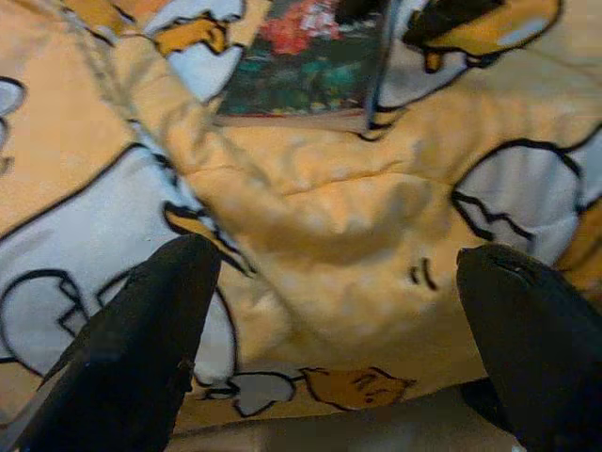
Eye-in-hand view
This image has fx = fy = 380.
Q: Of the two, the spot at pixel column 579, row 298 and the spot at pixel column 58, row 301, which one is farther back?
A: The spot at pixel column 58, row 301
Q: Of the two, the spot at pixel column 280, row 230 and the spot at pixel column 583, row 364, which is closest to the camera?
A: The spot at pixel column 583, row 364
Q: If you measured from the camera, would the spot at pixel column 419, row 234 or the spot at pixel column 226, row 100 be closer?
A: The spot at pixel column 419, row 234
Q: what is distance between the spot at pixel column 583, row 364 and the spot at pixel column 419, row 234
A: 24 cm
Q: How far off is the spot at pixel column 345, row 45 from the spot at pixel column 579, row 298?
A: 33 cm
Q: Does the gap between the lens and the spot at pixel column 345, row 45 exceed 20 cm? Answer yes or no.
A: Yes
